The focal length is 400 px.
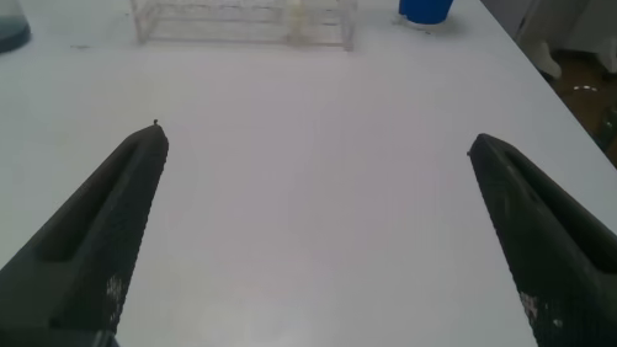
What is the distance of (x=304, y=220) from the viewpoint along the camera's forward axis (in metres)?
0.277

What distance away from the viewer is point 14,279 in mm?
67

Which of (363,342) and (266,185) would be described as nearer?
(363,342)

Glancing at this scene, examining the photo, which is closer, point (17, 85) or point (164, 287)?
point (164, 287)

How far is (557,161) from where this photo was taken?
33.7cm

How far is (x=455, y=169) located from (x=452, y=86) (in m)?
0.119

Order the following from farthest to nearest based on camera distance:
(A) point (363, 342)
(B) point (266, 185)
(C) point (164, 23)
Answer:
(C) point (164, 23) > (B) point (266, 185) > (A) point (363, 342)

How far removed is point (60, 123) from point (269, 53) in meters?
0.214

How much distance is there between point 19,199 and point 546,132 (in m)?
0.429

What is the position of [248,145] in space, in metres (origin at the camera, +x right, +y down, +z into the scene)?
(-0.050, -0.023, 0.325)

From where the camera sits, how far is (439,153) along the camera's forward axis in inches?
13.14

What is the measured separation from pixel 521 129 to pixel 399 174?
0.437 feet

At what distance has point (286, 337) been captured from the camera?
224mm

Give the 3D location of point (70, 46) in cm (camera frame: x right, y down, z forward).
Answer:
(-26.0, -13.9, 41.6)

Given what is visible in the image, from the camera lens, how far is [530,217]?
0.093m

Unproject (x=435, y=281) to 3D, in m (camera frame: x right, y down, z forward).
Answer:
(0.078, 0.066, 0.254)

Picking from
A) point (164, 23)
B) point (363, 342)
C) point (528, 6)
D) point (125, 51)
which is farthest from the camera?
point (528, 6)

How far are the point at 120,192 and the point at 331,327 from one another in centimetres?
17.3

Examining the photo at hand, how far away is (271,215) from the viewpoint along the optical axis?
0.279 metres

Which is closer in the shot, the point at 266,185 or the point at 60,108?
the point at 266,185

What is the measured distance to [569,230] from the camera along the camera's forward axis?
0.089 meters

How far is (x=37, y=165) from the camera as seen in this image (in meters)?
0.295

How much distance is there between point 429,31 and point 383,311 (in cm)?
36.6
